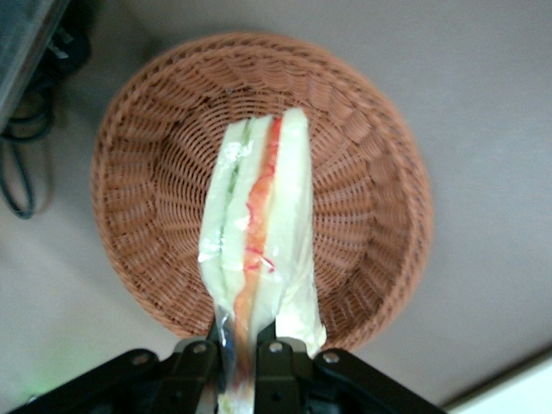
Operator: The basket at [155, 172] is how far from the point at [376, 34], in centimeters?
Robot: 23.2 centimeters
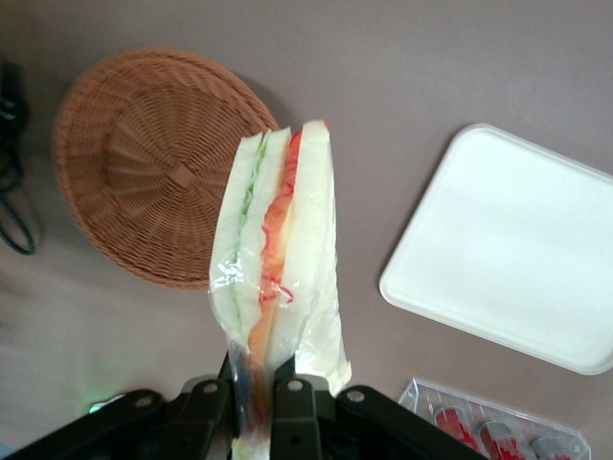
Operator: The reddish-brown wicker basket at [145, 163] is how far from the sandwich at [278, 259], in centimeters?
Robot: 40.7 centimeters
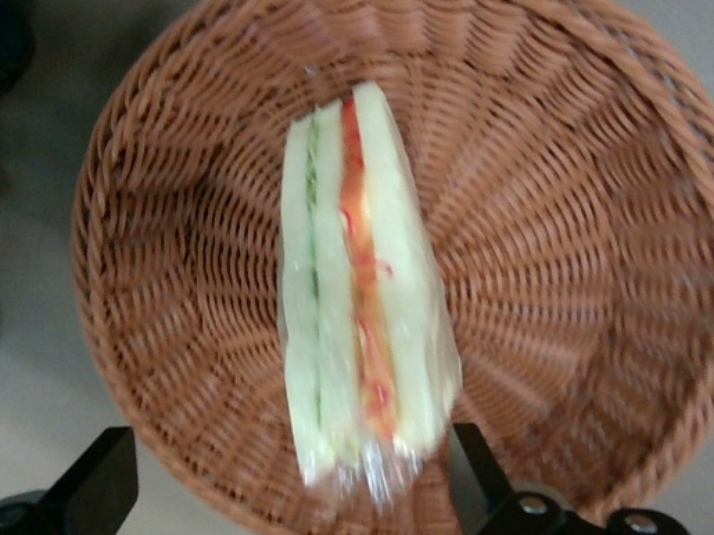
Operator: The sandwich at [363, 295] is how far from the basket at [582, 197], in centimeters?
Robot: 12.3 centimeters
